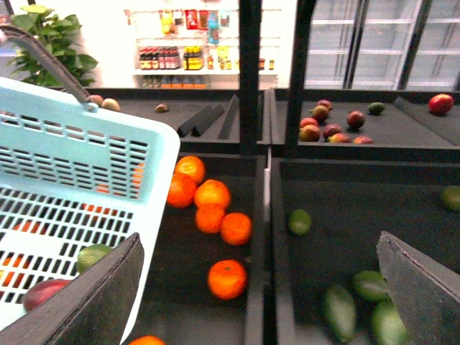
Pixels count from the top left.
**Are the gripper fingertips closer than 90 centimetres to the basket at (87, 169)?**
yes

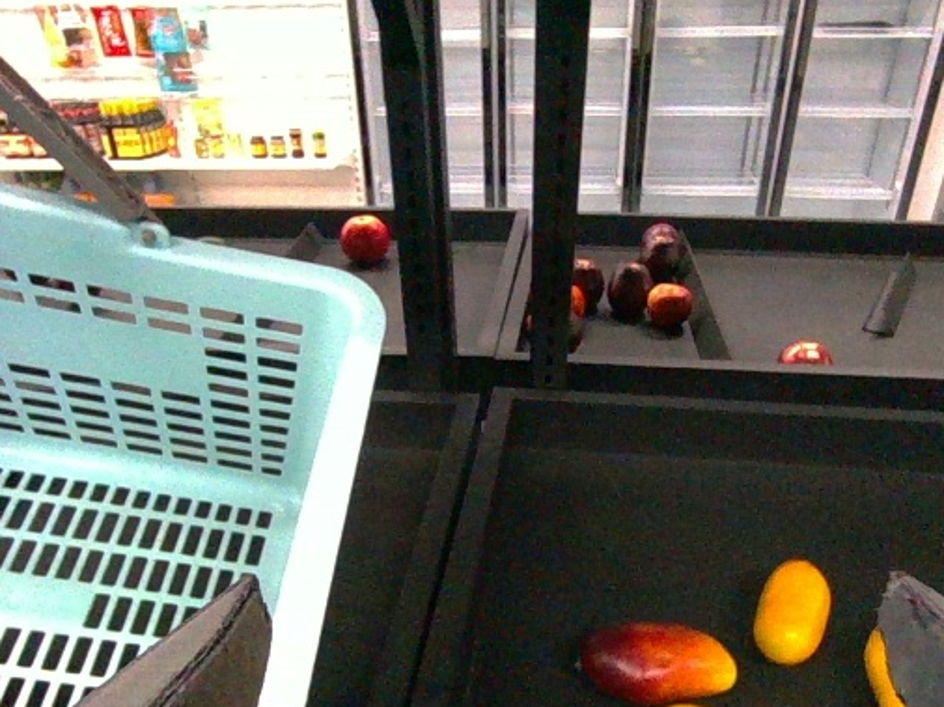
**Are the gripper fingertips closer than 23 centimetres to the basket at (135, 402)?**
no

